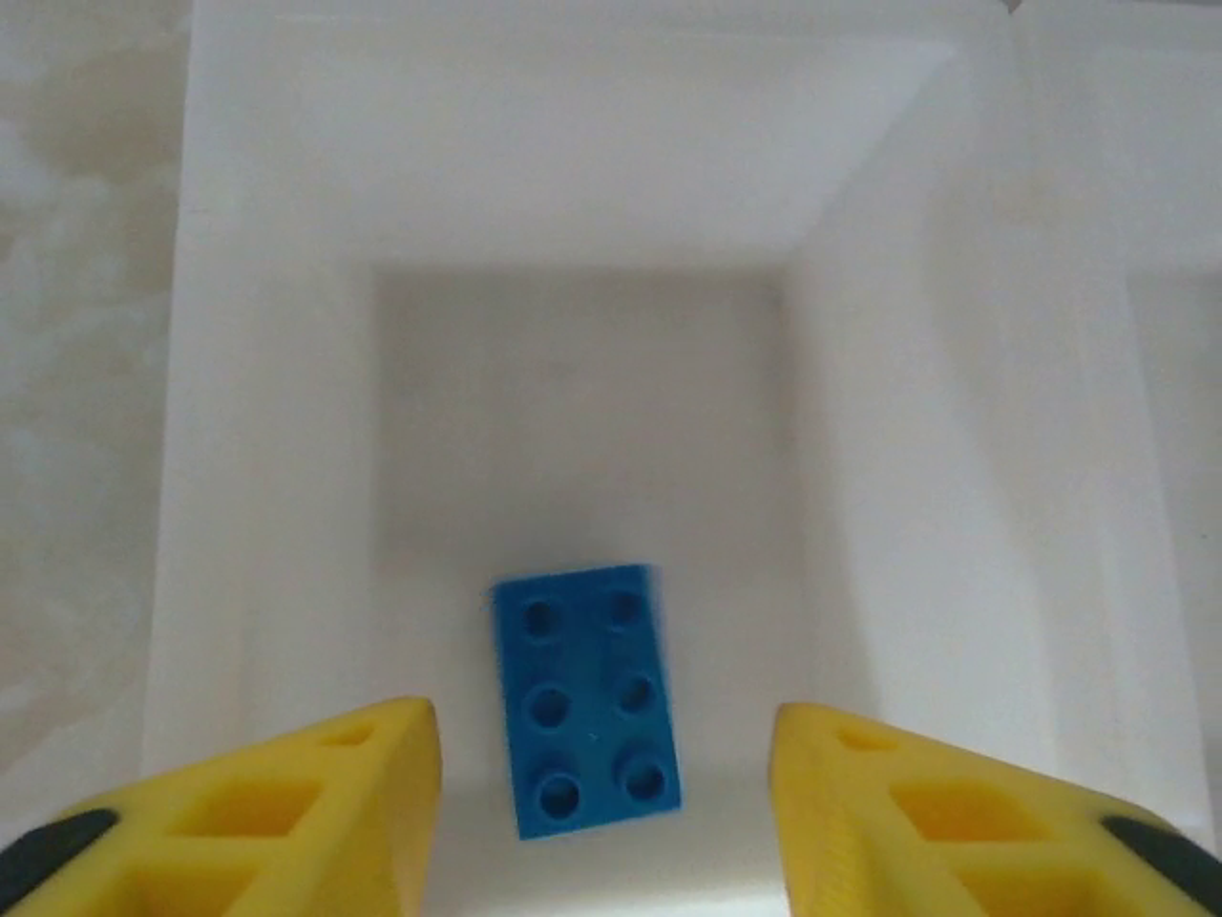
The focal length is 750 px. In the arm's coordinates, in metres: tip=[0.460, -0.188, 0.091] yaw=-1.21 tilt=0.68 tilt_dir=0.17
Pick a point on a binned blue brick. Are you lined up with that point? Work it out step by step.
Binned blue brick: pixel (585, 703)
Going straight down, the gripper lands at: (564, 699)
Offset right in the image ≈ 0.004 m
Offset up in the image ≈ -0.001 m
Image right, in the arm's axes = (cos(yaw), sin(yaw)) = (cos(-1.21), sin(-1.21)) = (0.353, -0.936)
Image up, in the arm's axes = (-sin(yaw), cos(yaw)) = (0.936, 0.353)
Move = offset right × image right + offset up × image up = 0.004 × (0.353, -0.936) + (-0.001) × (0.936, 0.353) = (0.000, -0.004) m
Target = tip + move = (0.460, -0.188) + (0.000, -0.004) = (0.460, -0.192) m
Length of the move = √(0.000² + (-0.004)²) = 0.004 m
Lined up (within 0.02 m)? 0.004 < 0.02, so yes
